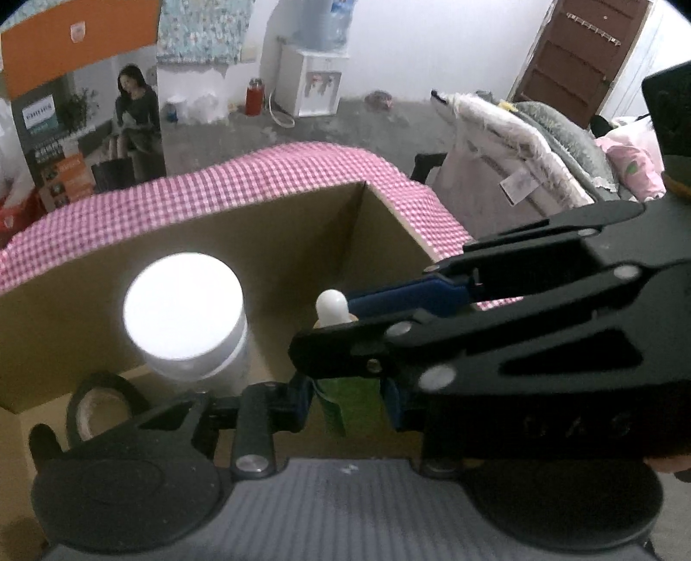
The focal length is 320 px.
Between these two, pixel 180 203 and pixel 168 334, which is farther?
pixel 180 203

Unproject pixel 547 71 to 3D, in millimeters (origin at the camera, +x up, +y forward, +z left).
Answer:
(1933, 1875, -1717)

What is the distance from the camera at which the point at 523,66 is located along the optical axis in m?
2.016

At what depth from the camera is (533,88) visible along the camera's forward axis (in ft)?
6.818

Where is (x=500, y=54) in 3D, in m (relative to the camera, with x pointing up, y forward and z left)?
(1.919, 1.816, -1.208)

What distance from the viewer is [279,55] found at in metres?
1.273

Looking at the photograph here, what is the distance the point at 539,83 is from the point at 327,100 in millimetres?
2061

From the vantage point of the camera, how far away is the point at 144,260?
0.133m

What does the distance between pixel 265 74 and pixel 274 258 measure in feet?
5.430

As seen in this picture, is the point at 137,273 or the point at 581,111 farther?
the point at 581,111

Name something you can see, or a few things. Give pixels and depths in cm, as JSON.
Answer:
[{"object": "open cardboard box", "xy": [277, 242], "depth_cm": 17.7}, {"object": "white-capped jar", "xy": [186, 311], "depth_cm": 11.1}, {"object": "black tape roll", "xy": [102, 406], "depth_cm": 15.4}]

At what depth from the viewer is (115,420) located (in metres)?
0.153

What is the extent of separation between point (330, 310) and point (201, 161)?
124.8 centimetres

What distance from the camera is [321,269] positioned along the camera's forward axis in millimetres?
219

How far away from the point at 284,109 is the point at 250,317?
5.223 feet

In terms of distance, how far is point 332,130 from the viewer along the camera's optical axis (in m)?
1.420

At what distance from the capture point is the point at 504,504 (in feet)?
0.148

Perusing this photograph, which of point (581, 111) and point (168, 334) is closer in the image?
point (168, 334)
